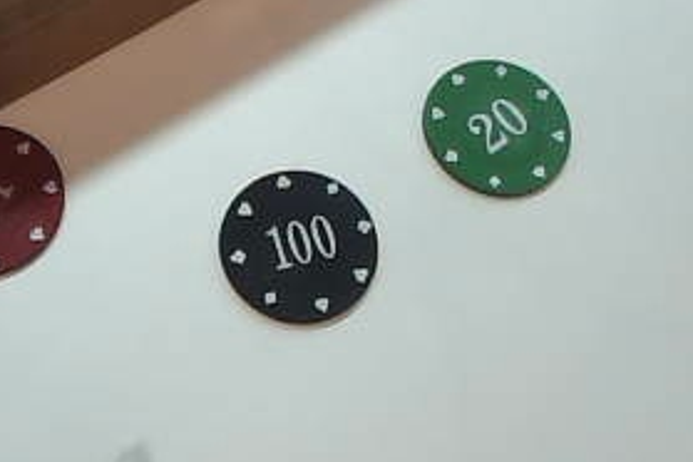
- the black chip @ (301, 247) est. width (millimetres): 39
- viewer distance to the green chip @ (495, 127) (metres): 0.292
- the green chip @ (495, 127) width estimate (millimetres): 39
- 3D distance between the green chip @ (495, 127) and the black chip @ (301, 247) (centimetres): 6.2
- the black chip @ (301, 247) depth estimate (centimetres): 27.1
